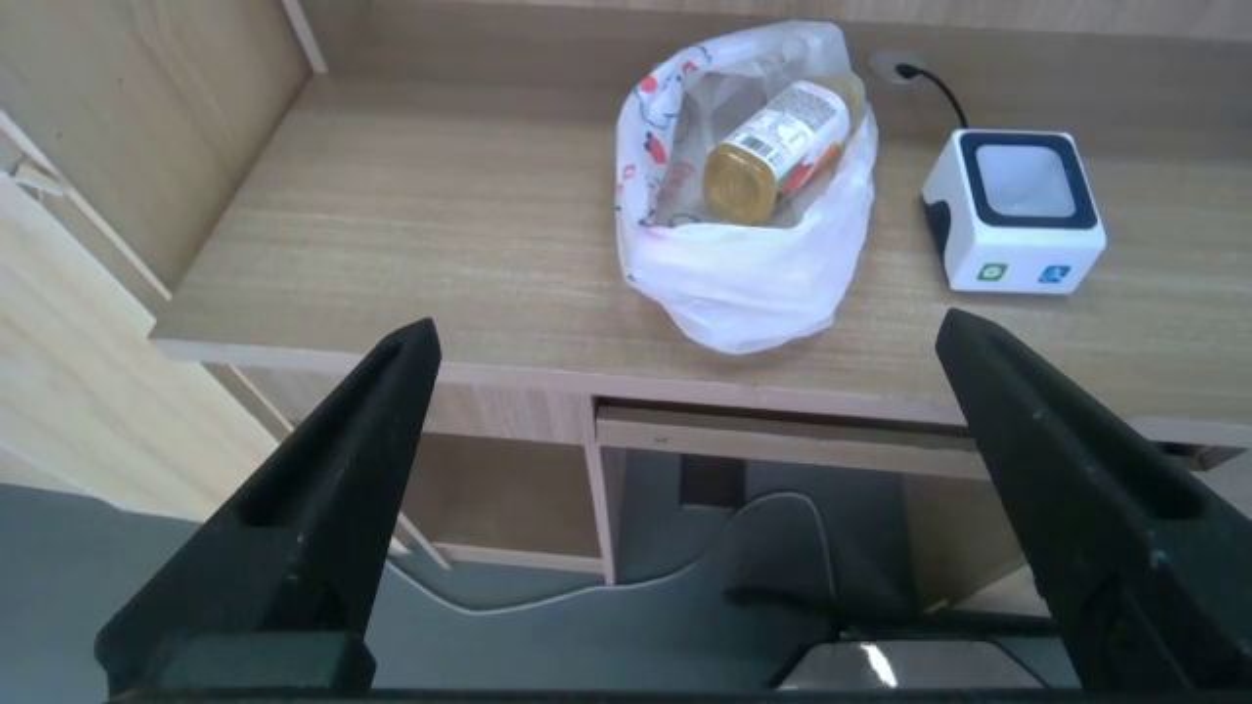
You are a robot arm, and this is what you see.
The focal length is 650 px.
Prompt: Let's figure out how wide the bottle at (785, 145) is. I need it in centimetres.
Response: 6.5 cm

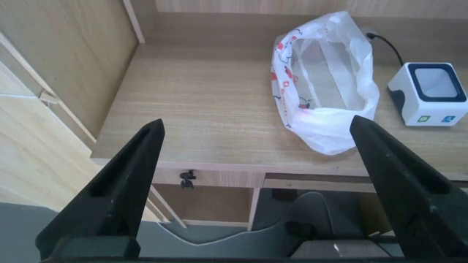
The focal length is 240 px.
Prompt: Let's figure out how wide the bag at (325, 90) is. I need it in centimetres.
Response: 20.8 cm

